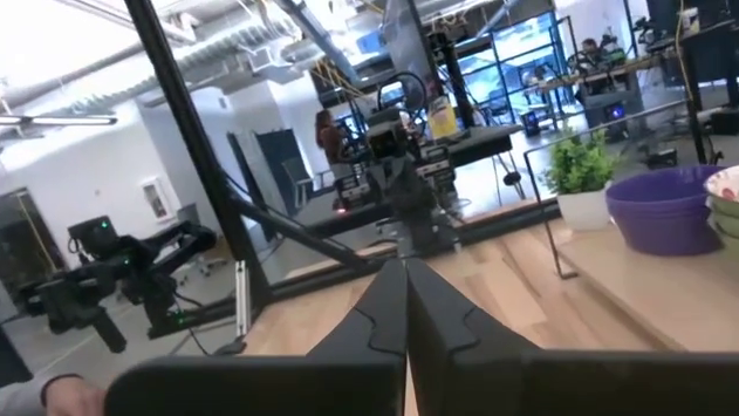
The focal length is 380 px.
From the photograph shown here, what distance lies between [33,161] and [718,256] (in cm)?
519.3

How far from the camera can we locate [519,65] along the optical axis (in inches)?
168.29

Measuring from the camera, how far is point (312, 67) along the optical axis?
4612mm

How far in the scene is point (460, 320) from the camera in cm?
7.0

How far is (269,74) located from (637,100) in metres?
3.853

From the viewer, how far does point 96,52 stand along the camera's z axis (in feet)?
12.245

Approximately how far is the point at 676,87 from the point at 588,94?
2.244ft

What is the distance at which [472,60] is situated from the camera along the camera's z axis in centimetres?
432.2

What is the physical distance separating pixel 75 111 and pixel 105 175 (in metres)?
0.704

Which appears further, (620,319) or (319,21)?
(319,21)

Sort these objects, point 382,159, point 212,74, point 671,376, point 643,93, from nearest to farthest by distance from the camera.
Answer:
1. point 671,376
2. point 382,159
3. point 643,93
4. point 212,74

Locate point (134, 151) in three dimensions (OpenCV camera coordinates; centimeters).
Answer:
(-255.2, -60.8, 411.7)

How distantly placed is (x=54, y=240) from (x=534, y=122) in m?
5.298

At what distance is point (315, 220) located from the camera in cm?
109.1

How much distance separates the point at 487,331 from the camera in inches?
2.60

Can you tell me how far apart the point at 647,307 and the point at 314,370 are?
39.3cm

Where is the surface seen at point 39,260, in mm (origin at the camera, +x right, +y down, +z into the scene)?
(-3357, 536, 3832)

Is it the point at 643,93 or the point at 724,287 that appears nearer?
the point at 724,287

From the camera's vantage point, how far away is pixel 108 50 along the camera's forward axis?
379.0 cm

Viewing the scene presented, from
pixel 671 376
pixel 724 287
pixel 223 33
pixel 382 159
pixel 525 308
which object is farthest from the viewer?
pixel 223 33

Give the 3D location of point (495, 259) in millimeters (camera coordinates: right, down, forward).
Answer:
(207, 85, 624)

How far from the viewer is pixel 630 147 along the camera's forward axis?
11.134 feet

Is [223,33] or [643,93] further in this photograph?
[223,33]
